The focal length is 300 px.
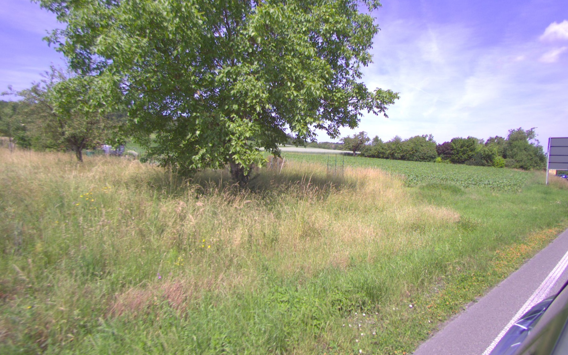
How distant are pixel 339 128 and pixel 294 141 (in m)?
2.56

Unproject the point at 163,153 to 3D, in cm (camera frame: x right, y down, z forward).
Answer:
(-501, -97, 1249)

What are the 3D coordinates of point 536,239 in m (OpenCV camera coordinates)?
(5.83, 1.37, 7.08)

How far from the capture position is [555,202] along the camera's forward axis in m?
14.2

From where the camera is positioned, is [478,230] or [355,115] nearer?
[478,230]

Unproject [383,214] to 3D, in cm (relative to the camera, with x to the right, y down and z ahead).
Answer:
(295, 105, 904)

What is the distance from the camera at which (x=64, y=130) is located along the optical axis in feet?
46.3

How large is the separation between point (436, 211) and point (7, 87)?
18416 mm

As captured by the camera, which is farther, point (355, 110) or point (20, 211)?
point (355, 110)

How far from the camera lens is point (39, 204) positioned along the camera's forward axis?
6.31 meters

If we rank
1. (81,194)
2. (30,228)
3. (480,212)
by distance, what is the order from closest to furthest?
1. (30,228)
2. (81,194)
3. (480,212)

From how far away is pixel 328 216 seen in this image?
24.4 ft

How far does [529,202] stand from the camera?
48.9ft

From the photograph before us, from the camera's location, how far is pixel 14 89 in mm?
13514

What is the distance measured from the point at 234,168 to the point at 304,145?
3907 millimetres

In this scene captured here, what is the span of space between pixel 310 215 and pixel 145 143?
9.15 meters

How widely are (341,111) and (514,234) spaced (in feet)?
20.6

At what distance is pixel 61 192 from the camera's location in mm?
6427

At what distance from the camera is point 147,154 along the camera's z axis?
38.2ft

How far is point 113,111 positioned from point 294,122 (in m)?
4.49

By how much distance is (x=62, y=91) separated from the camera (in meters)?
7.94

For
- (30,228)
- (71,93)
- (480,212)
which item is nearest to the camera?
(30,228)

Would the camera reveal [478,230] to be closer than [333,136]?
Yes
